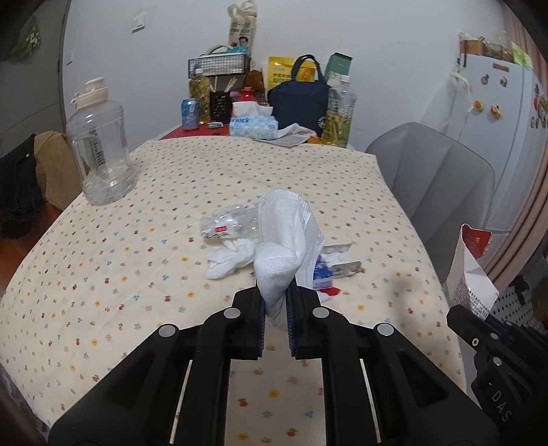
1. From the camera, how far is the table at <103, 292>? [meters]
From the lens, the table at <103, 292> is about 0.170 m away.
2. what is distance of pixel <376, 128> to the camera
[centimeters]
Pixel <376, 128> lies at roughly 93.6 cm from the camera.
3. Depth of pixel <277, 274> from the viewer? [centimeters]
In this image, the depth of pixel <277, 274> is roughly 9.4 cm.
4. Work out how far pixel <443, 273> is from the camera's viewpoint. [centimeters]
The distance between the lens and pixel <443, 273> is 41.0 cm.
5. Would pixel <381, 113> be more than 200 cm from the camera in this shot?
no
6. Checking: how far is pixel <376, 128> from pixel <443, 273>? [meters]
distance from pixel <376, 128> to pixel <443, 273> is roughly 0.819 m
